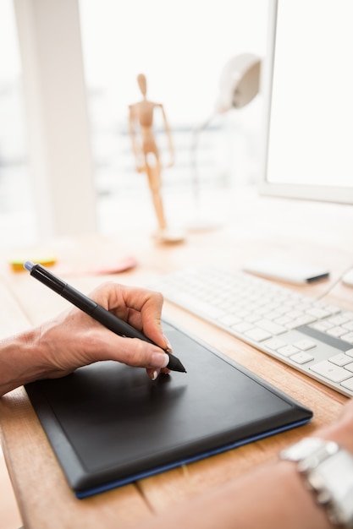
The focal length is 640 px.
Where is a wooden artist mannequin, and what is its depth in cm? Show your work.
Location: (151, 155)
Edges: (137, 77), (166, 241)
Span in pixels = sqrt((166 - 137)**2 + (241 - 77)**2) = 167 px
Physical span ~ 26.6 cm
Distance = focal length * physical span / span in pixels = 640 * 26.6 / 167 = 101.9 cm
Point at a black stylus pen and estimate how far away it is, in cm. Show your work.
Location: (93, 308)
Edges: (25, 263), (184, 369)
Span in pixels = sqrt((184 - 25)**2 + (369 - 263)**2) = 191 px
Physical span ~ 15.8 cm
Distance = focal length * physical span / span in pixels = 640 * 15.8 / 191 = 52.9 cm
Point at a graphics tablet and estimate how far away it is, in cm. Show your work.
Location: (155, 416)
Edges: (46, 431), (310, 411)
Span in pixels = sqrt((310 - 46)**2 + (431 - 411)**2) = 265 px
Physical span ~ 19.2 cm
Distance = focal length * physical span / span in pixels = 640 * 19.2 / 265 = 46.4 cm
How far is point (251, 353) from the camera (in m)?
0.564
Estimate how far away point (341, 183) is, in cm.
69.4
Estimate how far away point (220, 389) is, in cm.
49.4
